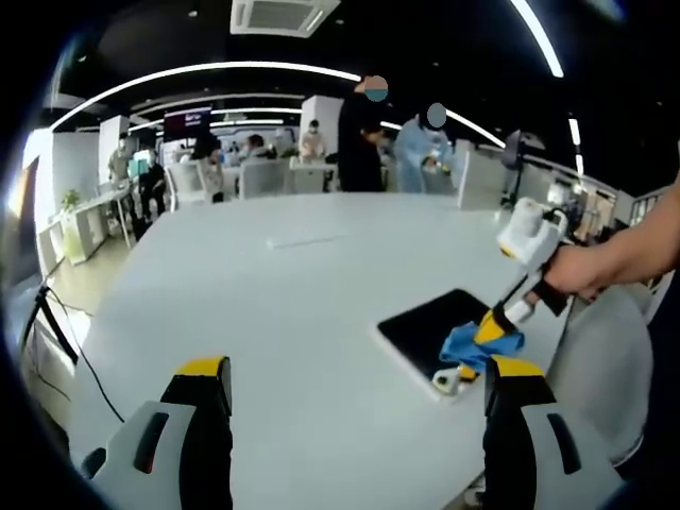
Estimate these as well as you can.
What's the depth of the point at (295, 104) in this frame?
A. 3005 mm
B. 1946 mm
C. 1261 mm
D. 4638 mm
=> D.
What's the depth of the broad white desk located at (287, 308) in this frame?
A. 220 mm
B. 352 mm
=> B.
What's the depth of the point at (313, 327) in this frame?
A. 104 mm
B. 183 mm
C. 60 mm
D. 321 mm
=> D.
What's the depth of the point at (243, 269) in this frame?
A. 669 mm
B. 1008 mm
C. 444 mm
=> C.
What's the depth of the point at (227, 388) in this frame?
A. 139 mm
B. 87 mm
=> B.
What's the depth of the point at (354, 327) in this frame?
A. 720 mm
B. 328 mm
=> B.
